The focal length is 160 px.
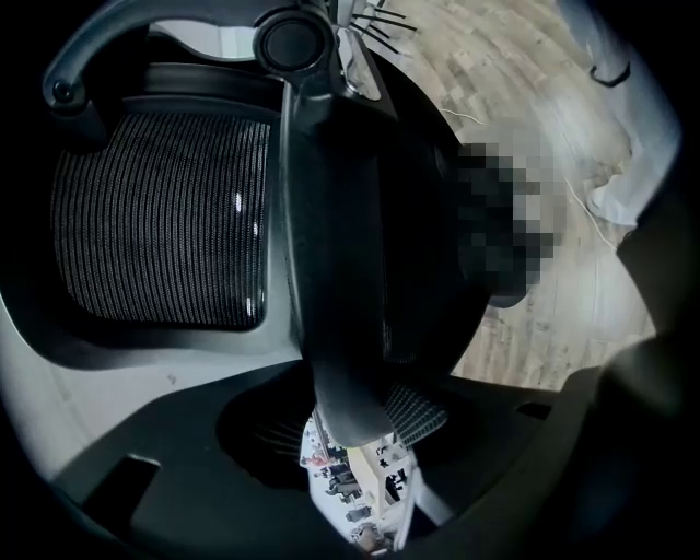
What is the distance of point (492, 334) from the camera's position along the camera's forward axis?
781 millimetres

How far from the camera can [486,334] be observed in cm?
82.2

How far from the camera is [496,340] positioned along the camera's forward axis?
76.0 cm

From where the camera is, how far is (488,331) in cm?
80.8
